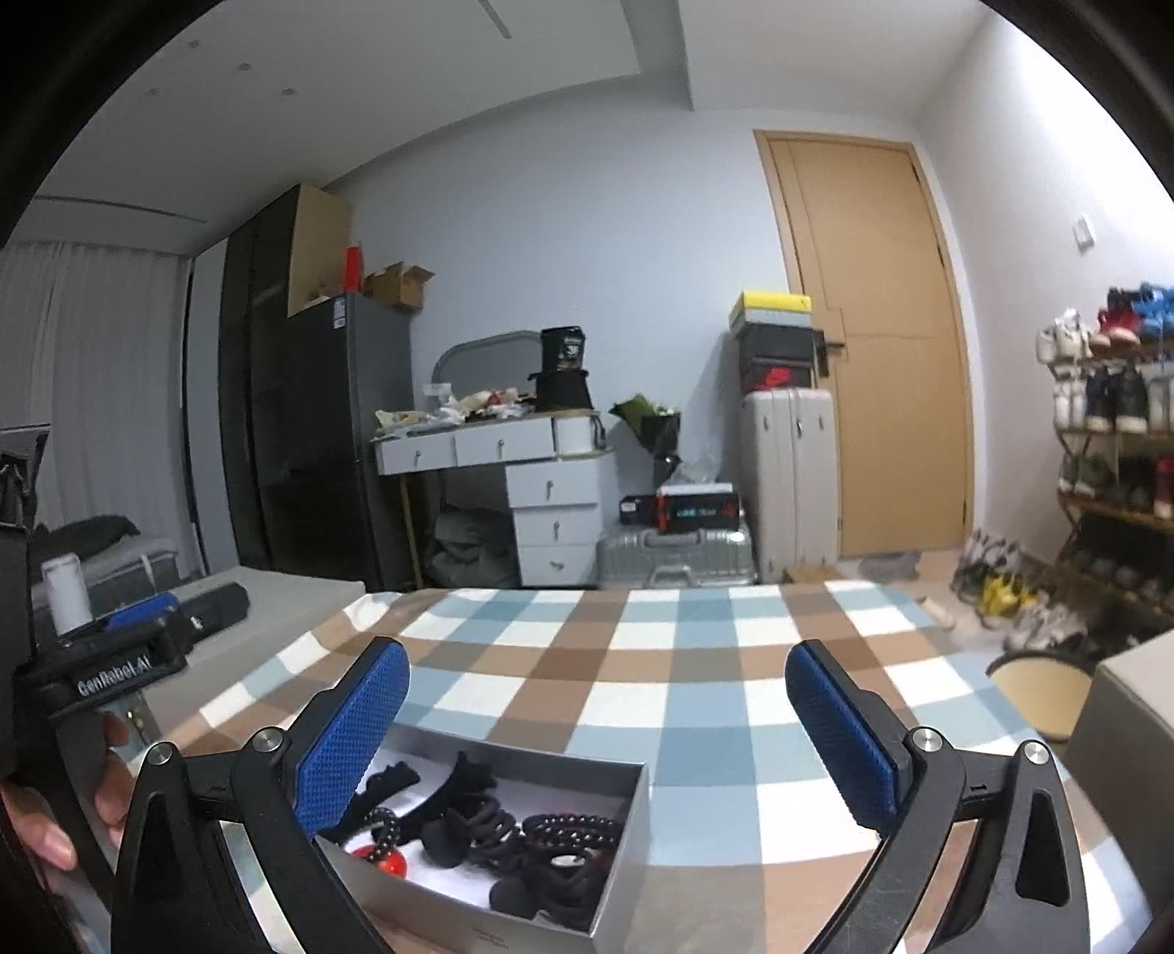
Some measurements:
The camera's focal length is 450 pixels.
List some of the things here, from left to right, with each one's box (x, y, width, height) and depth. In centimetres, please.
- black refrigerator: [249, 294, 165, 297]; 168.4 cm
- cardboard box: [287, 184, 66, 132]; 184.5 cm
- black beaded bracelet: [352, 808, 49, 56]; 18.5 cm
- cardboard box: [363, 262, 71, 49]; 187.5 cm
- white drawer dresser: [374, 415, 245, 173]; 158.2 cm
- black beaded bracelet: [522, 814, 101, 37]; 16.8 cm
- black bucket: [529, 369, 65, 43]; 158.5 cm
- black bucket: [540, 326, 46, 46]; 153.5 cm
- silver suitcase: [597, 523, 159, 66]; 132.8 cm
- cardboard box: [729, 290, 83, 43]; 138.1 cm
- silver suitcase: [740, 389, 99, 194]; 137.0 cm
- wooden door: [759, 134, 212, 422]; 155.2 cm

